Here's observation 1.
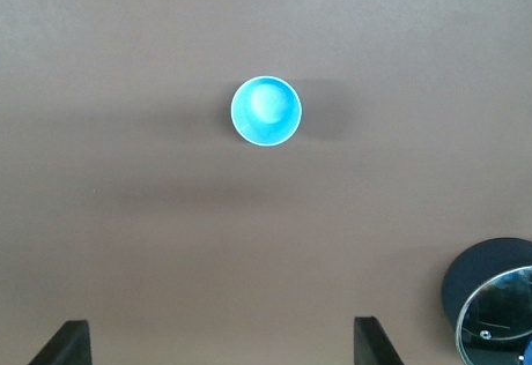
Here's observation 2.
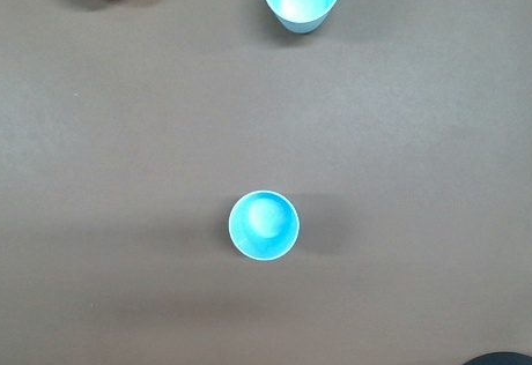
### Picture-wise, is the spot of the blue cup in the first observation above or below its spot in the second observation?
above

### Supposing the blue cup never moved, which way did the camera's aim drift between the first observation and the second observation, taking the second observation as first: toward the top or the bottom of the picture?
the bottom

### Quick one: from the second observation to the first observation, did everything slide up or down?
up

